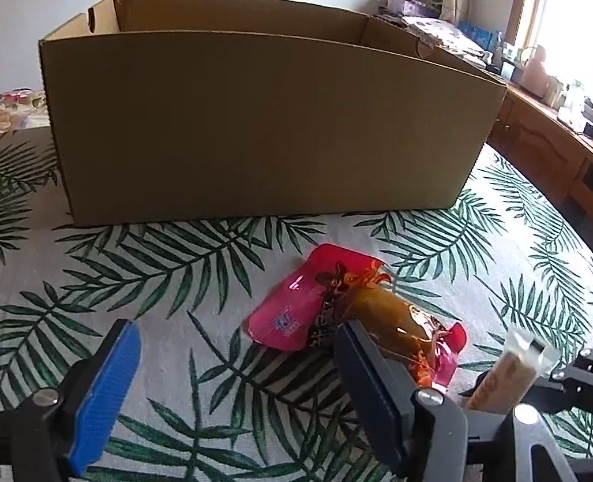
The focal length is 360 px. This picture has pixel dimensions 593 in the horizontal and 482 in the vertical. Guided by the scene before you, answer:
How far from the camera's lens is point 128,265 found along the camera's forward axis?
18.5 centimetres

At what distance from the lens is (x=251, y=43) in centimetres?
14.9

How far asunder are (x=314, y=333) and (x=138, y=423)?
92 mm

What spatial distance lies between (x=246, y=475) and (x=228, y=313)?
3.28 inches

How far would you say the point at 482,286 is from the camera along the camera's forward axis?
23.5cm

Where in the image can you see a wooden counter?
[577,151]

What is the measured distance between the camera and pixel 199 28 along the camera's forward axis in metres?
0.32

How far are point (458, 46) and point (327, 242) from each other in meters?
1.70

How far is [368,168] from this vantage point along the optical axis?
0.23 m

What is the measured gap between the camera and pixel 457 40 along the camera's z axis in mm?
1446

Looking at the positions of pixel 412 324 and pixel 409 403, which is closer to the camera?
pixel 409 403

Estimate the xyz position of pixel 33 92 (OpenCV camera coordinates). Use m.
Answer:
(-0.853, -0.501, 0.863)

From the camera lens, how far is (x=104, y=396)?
0.233 feet

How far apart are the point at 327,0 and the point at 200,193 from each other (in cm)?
205.4

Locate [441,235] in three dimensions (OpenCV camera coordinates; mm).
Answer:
(117, -4, 269)

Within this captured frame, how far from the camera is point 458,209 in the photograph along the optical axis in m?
0.30

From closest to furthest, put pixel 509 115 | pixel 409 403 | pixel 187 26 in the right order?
1. pixel 409 403
2. pixel 187 26
3. pixel 509 115

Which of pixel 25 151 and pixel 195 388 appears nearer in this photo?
pixel 195 388
